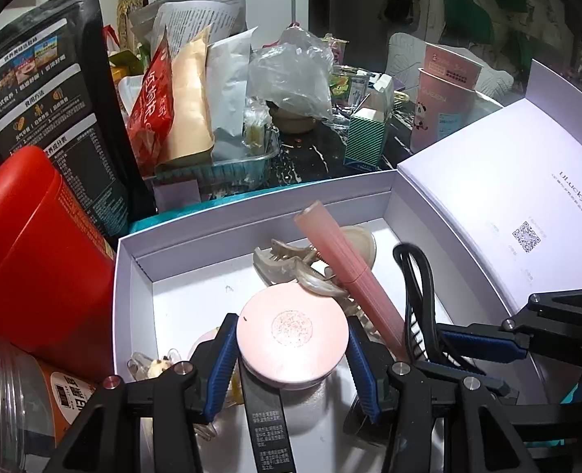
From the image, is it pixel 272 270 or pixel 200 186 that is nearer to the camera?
pixel 272 270

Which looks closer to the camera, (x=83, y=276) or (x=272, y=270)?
(x=83, y=276)

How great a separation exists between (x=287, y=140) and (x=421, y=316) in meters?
0.308

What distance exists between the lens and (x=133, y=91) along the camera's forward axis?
0.886 ft

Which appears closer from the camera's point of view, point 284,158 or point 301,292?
point 301,292

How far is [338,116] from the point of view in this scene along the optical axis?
0.395 metres

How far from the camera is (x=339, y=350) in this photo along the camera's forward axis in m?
0.095

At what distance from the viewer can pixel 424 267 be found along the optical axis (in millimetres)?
115

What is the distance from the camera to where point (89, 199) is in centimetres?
15.8

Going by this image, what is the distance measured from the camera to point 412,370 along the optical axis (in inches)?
2.76

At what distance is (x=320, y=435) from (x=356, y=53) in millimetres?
889

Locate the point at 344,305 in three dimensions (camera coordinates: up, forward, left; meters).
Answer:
(-0.035, 0.123, -0.028)

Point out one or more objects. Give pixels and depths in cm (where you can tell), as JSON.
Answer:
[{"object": "long pink tube", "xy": [347, 272], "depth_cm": 11.2}, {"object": "red canister", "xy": [34, 238]}, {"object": "box lid", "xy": [515, 190]}, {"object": "open white box", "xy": [250, 219], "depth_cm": 17.6}, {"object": "black hair clip", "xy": [415, 301], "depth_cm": 11.4}, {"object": "round pink compact", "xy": [292, 344], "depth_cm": 9.7}]

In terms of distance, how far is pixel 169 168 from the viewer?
0.685 feet

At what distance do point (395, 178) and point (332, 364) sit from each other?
16.1 cm

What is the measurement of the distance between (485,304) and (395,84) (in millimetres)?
553

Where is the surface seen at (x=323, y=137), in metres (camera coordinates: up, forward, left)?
(0.151, 0.359, -0.049)

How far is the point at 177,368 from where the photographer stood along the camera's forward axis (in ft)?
0.233
